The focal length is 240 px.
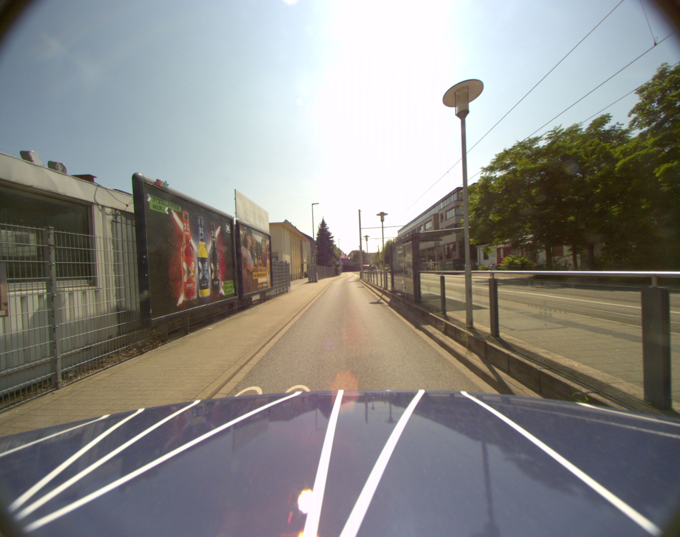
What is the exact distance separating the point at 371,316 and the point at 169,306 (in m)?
5.70

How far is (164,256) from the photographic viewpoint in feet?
16.1

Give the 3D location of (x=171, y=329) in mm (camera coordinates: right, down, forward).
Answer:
(-4102, 1423, 5778)

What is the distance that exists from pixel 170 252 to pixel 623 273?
949 inches

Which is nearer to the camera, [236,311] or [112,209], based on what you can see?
[112,209]

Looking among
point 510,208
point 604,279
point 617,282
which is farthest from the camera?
point 510,208

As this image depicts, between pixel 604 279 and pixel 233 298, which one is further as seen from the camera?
pixel 604 279

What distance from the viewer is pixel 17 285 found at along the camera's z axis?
107 inches

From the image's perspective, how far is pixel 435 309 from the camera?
22.9ft

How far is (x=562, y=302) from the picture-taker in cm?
798

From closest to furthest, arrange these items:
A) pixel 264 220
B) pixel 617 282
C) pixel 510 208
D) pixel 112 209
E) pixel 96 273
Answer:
1. pixel 96 273
2. pixel 112 209
3. pixel 264 220
4. pixel 617 282
5. pixel 510 208

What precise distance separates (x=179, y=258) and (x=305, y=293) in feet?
35.8

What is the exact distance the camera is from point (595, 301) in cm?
806

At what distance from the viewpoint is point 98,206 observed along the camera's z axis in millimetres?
4169

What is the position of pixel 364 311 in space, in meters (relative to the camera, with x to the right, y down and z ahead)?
(0.89, 1.55, 9.26)

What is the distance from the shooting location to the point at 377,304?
10735mm

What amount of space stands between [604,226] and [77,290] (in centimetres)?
2334

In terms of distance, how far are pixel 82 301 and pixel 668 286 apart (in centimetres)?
2176

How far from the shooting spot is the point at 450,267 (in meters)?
39.2

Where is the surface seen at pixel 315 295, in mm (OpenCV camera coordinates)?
(-1642, 1519, 15000)

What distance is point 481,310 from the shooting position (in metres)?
4.21

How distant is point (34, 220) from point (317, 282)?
23290mm

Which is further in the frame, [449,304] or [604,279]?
[604,279]
